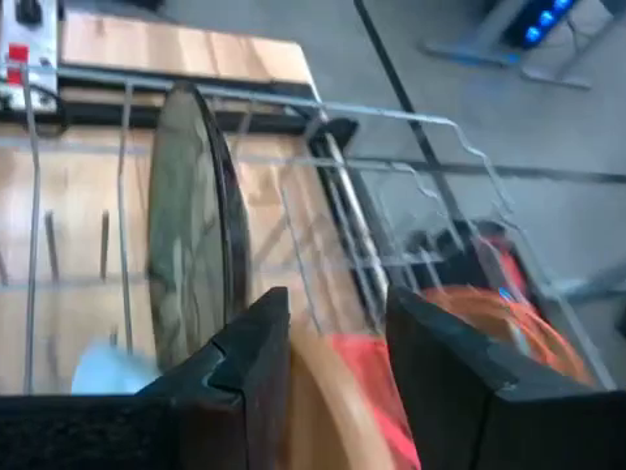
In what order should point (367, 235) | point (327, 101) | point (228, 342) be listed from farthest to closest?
1. point (327, 101)
2. point (367, 235)
3. point (228, 342)

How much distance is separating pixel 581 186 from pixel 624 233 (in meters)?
0.327

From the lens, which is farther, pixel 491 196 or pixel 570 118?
pixel 570 118

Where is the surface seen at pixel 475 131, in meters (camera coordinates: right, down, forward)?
(0.856, -0.548, 2.237)

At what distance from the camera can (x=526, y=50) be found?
2.878 metres

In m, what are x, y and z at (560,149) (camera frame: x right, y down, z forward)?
(1.437, -0.497, 2.459)

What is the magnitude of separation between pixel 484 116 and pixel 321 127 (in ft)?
6.945

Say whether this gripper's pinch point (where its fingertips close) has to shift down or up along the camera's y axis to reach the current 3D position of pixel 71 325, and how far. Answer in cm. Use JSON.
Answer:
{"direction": "down", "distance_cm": 5.5}

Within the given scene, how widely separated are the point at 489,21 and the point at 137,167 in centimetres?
266.7

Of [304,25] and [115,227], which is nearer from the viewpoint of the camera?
[115,227]

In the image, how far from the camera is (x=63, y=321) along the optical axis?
13.27 inches

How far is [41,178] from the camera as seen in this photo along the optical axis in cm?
39.1

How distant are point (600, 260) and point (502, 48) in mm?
1523

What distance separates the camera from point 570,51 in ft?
10.395

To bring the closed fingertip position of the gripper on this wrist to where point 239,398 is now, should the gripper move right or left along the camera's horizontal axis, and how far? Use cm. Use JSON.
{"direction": "left", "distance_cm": 2.0}

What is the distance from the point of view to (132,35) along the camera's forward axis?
0.520 metres

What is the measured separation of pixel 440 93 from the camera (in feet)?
7.540

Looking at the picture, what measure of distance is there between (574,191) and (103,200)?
2.496 m

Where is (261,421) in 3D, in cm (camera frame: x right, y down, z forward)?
(-0.9, 3.1, 7.1)

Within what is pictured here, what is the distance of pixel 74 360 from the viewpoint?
32.5cm

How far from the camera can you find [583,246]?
2.077 m

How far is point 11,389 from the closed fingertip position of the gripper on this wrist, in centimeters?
31.4

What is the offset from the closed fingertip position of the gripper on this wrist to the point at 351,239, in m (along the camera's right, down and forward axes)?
(0.032, -0.013, 0.356)

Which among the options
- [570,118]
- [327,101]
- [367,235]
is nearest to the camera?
[367,235]

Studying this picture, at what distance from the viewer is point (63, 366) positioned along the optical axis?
1.055 ft

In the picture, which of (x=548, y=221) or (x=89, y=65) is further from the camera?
(x=548, y=221)

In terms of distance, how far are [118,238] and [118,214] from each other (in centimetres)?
2.5
